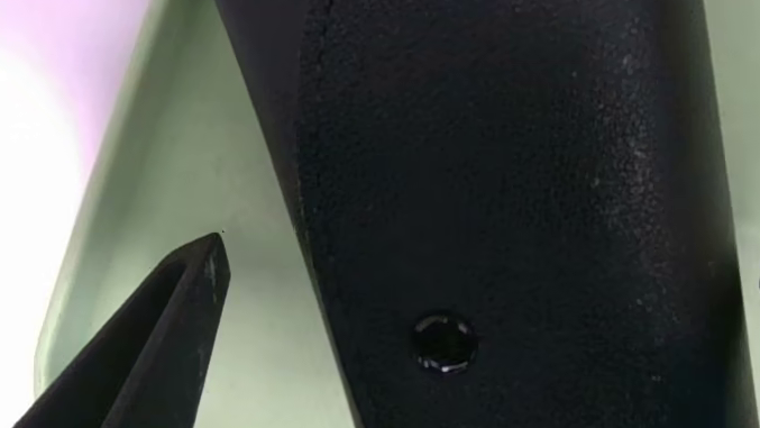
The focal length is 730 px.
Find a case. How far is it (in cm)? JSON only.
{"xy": [504, 155], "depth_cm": 10.0}
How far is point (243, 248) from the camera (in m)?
0.146
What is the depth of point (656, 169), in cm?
10.0
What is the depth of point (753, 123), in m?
0.137
